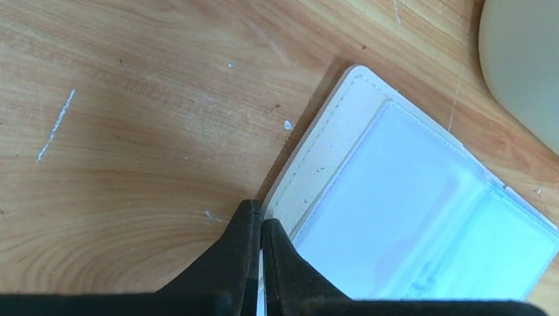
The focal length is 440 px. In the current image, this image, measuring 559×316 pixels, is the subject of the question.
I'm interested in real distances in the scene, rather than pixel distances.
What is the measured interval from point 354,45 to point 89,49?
8.4cm

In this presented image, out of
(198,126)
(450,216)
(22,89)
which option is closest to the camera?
(22,89)

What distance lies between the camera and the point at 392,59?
0.158m

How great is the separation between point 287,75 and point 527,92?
0.279 feet

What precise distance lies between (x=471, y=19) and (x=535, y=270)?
5.22 inches

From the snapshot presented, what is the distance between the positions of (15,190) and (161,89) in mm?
50

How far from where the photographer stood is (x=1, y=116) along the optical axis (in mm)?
112

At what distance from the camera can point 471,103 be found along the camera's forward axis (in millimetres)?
180

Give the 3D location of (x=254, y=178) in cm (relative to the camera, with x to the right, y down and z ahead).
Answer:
(-0.9, 0.7, 14.8)

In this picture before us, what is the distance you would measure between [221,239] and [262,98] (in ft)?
0.161

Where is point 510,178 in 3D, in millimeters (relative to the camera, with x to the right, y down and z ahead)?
(106, 10, 203)

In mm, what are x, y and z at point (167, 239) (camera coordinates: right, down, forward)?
(-37, 27, 141)

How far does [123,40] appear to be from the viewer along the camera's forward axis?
0.120m

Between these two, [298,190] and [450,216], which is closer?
[298,190]

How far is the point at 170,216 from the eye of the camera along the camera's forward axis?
139 mm

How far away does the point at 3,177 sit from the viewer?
116 millimetres

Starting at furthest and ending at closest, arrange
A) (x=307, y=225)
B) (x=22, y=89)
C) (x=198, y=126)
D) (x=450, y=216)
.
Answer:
(x=450, y=216) → (x=307, y=225) → (x=198, y=126) → (x=22, y=89)

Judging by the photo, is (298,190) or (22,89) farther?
(298,190)

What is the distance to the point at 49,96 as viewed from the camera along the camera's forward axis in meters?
0.115

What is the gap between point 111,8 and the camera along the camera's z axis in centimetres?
11.6

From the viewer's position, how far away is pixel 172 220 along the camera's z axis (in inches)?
5.50

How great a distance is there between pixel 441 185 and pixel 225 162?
9.0cm

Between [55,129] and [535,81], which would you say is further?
[535,81]
